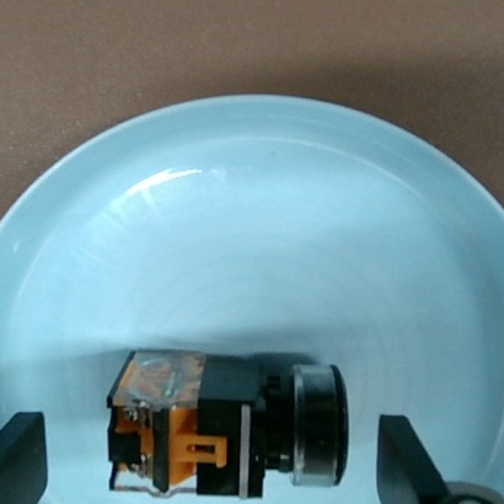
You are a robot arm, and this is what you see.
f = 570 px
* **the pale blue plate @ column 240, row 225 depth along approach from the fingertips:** 0.011 m
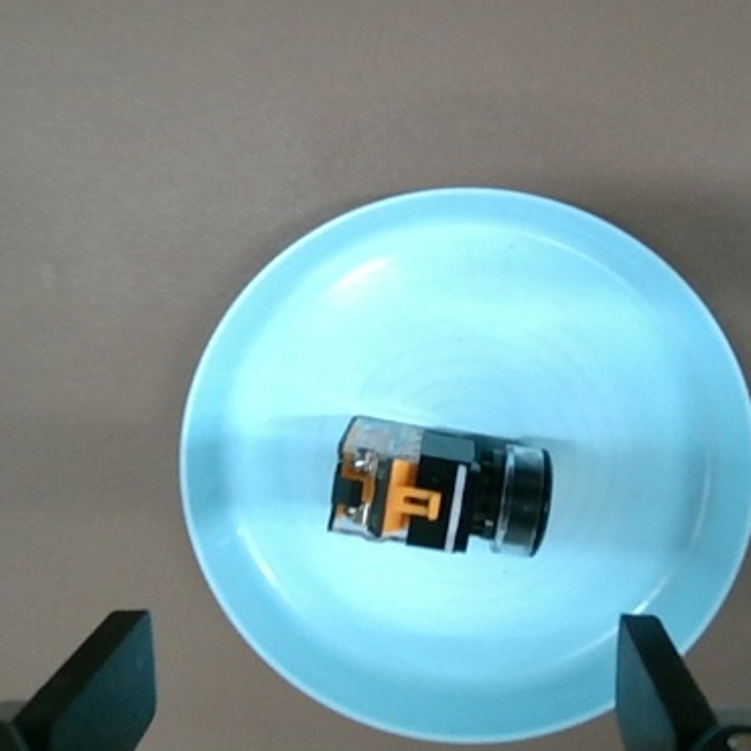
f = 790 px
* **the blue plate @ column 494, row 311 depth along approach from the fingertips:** 0.095 m
